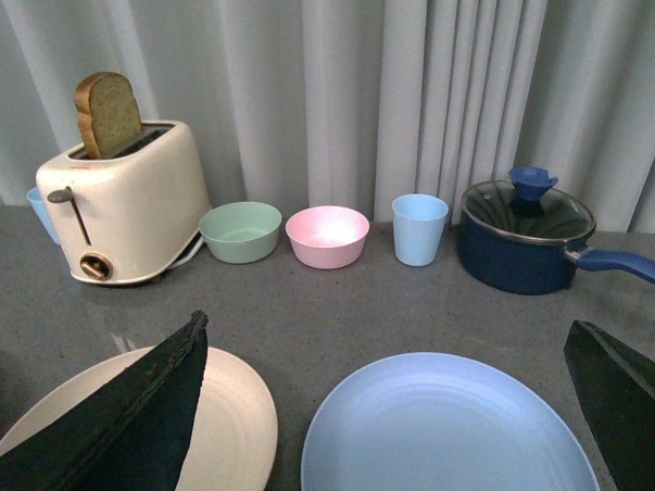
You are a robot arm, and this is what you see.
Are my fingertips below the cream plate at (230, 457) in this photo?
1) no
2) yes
1
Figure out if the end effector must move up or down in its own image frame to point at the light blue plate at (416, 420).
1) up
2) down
2
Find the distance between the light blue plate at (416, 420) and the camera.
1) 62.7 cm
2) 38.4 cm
2
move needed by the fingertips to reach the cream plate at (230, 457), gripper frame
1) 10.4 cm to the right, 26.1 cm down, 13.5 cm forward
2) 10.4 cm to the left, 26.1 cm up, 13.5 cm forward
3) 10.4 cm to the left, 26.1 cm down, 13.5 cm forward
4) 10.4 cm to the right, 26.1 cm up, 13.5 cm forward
3
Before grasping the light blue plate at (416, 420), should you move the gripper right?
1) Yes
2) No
1
